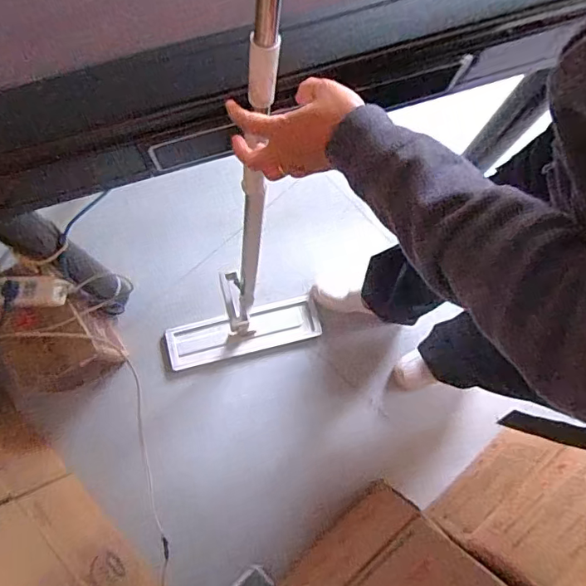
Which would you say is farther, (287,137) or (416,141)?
(287,137)

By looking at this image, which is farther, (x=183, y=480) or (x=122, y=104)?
(x=183, y=480)

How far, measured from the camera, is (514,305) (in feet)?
0.98

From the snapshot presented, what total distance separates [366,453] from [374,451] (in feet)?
0.07

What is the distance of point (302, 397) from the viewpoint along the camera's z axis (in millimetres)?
1242

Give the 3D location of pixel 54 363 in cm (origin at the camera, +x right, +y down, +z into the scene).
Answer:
(-48.5, 14.5, 96.2)

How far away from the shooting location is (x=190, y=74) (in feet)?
1.63

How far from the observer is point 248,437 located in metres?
1.22

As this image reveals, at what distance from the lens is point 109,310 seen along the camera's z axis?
3.844ft

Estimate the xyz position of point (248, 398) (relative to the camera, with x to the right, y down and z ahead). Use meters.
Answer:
(-0.113, 0.266, 1.226)

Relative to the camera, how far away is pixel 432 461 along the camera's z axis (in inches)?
47.51

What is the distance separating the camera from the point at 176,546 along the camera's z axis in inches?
43.73

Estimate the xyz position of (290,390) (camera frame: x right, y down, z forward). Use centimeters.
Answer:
(-1.0, 24.6, 124.1)

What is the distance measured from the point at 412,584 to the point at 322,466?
523 mm

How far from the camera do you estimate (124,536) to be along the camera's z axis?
3.506 ft

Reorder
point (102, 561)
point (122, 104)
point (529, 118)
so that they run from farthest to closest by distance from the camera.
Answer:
point (102, 561), point (529, 118), point (122, 104)

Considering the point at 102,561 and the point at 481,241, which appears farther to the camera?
the point at 102,561

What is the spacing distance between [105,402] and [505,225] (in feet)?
3.38

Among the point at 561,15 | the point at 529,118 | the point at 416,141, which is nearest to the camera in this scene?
the point at 416,141

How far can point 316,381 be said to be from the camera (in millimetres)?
1246

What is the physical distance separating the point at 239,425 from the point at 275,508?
21.6 centimetres

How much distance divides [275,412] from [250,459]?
0.13 meters

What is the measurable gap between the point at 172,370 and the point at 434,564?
0.71m
